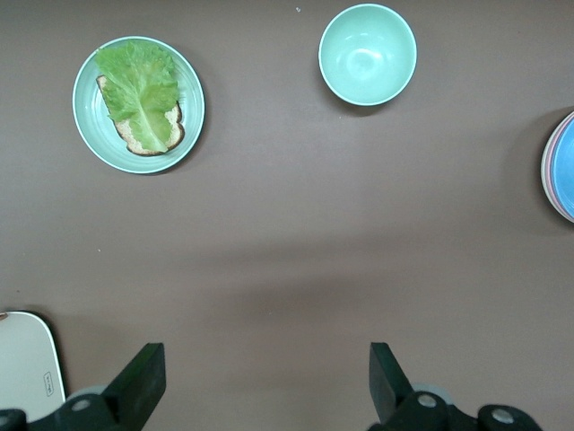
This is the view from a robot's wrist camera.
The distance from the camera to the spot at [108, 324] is 58.8 cm.
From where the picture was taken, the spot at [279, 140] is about 54.3 cm away.
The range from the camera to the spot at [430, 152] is 54.0 cm.
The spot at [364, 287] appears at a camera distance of 56.8 cm.
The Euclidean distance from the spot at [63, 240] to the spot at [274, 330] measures 38.2 cm.
